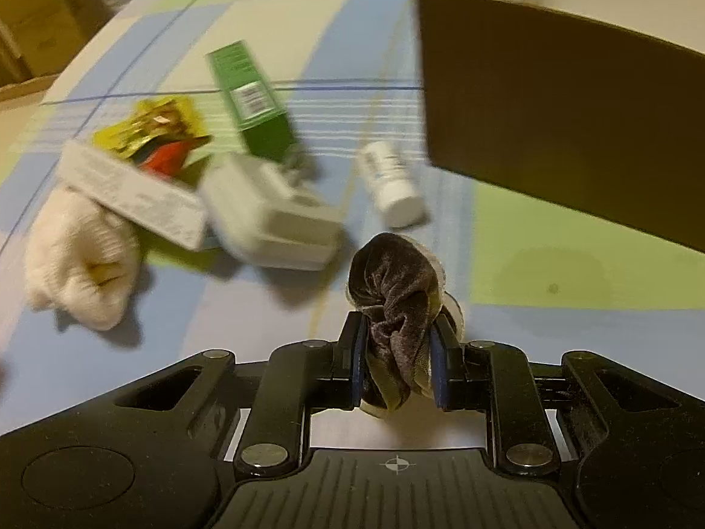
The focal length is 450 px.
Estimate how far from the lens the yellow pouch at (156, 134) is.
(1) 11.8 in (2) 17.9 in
1
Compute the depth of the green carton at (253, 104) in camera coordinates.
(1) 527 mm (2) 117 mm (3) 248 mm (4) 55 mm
3
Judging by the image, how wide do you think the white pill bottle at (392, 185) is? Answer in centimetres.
2.5 cm
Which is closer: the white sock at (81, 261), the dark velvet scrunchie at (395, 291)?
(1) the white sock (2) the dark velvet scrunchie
2
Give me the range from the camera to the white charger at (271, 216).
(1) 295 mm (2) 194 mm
2
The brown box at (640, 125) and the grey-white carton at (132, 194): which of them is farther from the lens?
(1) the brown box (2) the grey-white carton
2
